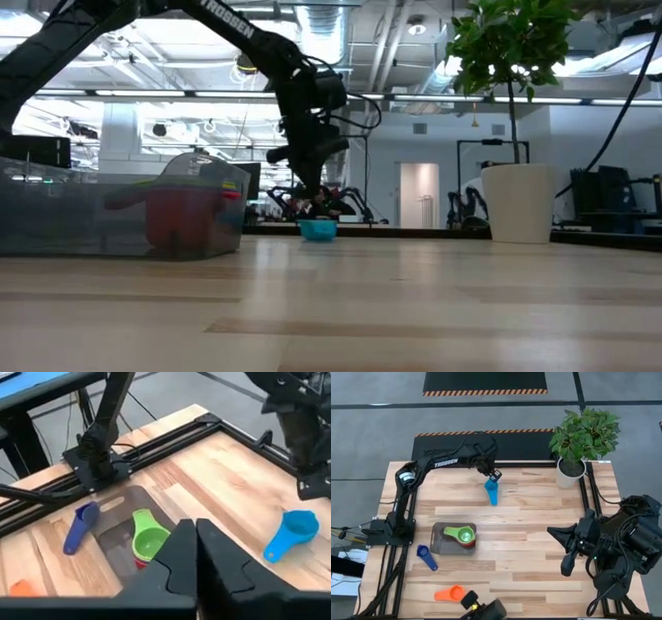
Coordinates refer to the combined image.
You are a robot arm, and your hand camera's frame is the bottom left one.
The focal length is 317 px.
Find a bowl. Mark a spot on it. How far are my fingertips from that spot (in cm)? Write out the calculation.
Where the fingertips would meet: at (191, 531), depth ≈ 10.9 cm
Bowl: at (300, 526), depth ≈ 60.5 cm
Ahead = object depth - fingertip depth = 60.5 - 10.9 = 49.6 cm
Right of the fingertips ≈ 25.7 cm
Down from the fingertips ≈ 7.5 cm
Distance = sqrt(ahead^2 + right^2 + down^2) = sqrt(49.6^2 + 25.7^2 + 7.5^2) = 56.4 cm
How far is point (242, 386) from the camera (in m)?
2.795
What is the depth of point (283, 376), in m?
0.450
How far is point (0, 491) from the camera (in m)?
0.665
